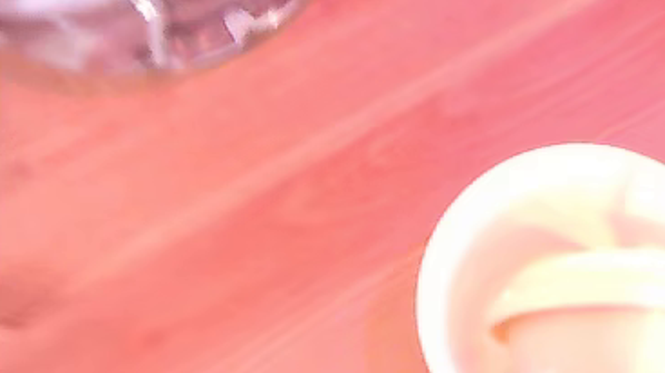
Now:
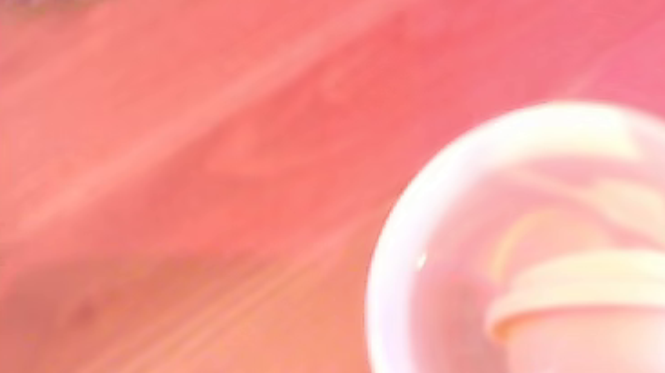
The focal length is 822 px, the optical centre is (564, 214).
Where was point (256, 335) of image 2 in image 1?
[302, 359]
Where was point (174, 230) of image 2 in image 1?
[237, 268]
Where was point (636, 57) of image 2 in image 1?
[630, 134]
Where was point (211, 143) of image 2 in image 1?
[272, 197]
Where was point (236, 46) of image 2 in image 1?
[298, 118]
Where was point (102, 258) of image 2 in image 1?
[174, 290]
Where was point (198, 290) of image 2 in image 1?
[254, 319]
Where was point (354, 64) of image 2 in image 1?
[395, 135]
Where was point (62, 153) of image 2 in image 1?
[146, 201]
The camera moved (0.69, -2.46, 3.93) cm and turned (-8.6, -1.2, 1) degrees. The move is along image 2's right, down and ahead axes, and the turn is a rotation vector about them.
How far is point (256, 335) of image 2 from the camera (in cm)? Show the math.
In image 1: (302, 359)
Lens distortion: small
Without the rotation = (302, 359) rotated by (8.6, 1.2, -1) degrees = (326, 238)
Disparity in y = 238 - 335 = -97 px
Pixels from centre = 238 - 214 = 24 px
Depth = (focal length × move down - pixels from centre × move ahead) / disparity = (822 × (-2.46) - 24 × 3.93) / (-97) = (-2022.12 - 94.32) / (-97) = -2116.44 / (-97) = 21.8 cm
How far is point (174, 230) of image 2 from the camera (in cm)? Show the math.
In image 1: (237, 268)
Lens distortion: small
Without the rotation = (237, 268) rotated by (8.6, 1.2, -1) degrees = (256, 150)
Disparity in x = 256 - 174 = 82 px
Pixels from centre = 256 - 564 = -308 px
Depth = (focal length × move right - pixels from centre × move ahead) / disparity = (822 × 0.69 - (-308) × 3.93) / 82 = (567.18 - (-1210.44)) / 82 = 1777.62 / 82 = 21.7 cm
